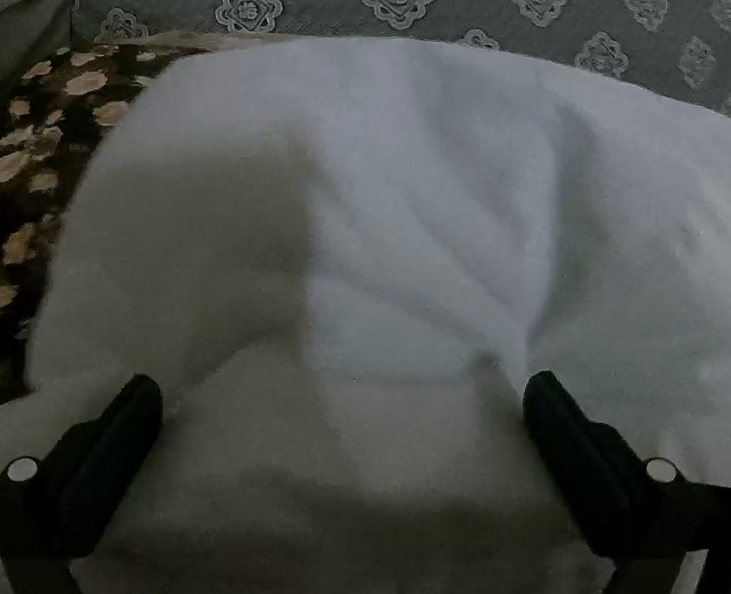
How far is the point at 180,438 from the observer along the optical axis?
0.312ft

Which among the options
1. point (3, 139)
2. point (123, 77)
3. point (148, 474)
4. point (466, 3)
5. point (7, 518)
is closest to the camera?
point (7, 518)

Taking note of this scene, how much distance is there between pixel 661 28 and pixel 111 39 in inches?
29.60

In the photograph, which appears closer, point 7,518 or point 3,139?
point 7,518

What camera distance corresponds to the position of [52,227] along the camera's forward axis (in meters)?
0.23

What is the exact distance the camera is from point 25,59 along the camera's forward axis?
0.32 metres

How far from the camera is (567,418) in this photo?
0.291 feet

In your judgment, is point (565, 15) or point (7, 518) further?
point (565, 15)

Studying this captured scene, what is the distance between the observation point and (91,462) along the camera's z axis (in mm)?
69

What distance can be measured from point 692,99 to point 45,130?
79.3cm

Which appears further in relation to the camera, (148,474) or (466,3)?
(466,3)

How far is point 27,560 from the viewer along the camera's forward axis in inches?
1.67

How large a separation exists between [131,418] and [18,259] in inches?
8.34

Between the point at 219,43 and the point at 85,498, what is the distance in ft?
1.60

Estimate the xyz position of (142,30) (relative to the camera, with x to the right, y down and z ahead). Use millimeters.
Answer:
(-281, -335, 431)

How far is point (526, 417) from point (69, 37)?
624 mm

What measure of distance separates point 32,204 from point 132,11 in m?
0.36

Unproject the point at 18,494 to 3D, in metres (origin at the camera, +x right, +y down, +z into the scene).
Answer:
(-0.059, 0.036, 0.053)

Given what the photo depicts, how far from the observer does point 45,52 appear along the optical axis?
0.35 metres

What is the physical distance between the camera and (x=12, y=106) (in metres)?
0.29

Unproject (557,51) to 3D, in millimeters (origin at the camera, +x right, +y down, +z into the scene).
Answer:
(249, -303, 457)

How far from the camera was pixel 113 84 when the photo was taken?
326mm

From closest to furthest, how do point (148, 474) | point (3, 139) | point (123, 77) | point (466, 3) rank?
point (148, 474)
point (3, 139)
point (123, 77)
point (466, 3)
